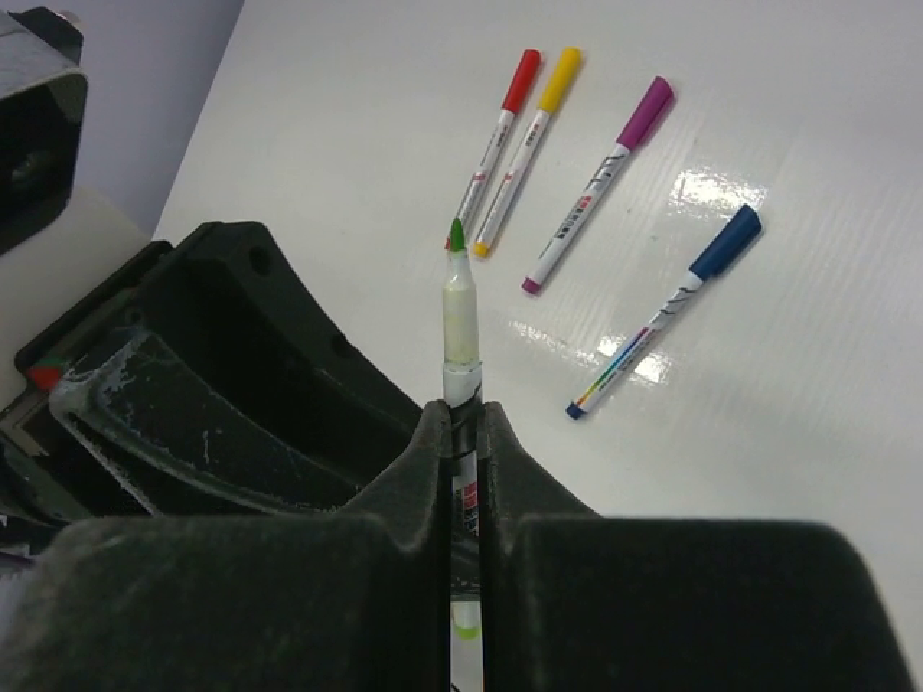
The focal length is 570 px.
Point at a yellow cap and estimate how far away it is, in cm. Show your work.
Pixel: (568, 61)
Edges: (545, 110), (576, 48)
Apparent size = sqrt((576 - 545)**2 + (110 - 48)**2) = 69 px
True size ~ 4.2 cm
Distance = focal length * true size / apparent size = 570 * 4.2 / 69 = 34.7 cm
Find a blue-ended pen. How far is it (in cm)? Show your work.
Pixel: (744, 227)
Edges: (576, 419), (755, 214)
Apparent size = sqrt((755 - 576)**2 + (419 - 214)**2) = 272 px
True size ~ 13.8 cm
Distance = focal length * true size / apparent size = 570 * 13.8 / 272 = 28.9 cm
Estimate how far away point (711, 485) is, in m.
0.276
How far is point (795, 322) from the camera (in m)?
0.267
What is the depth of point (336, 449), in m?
0.166
